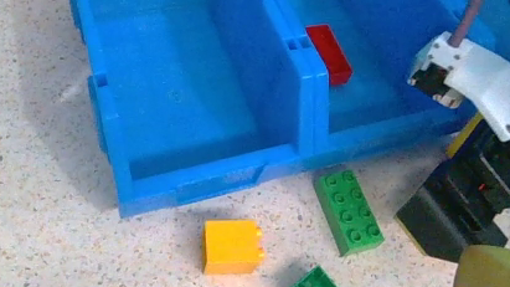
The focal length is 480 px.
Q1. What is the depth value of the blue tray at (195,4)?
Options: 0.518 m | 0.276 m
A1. 0.518 m

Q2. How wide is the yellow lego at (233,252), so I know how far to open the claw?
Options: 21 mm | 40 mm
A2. 40 mm

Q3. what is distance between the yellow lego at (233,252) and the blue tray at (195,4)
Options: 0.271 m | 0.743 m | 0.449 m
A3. 0.271 m

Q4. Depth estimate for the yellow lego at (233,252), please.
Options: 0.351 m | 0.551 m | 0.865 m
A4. 0.351 m

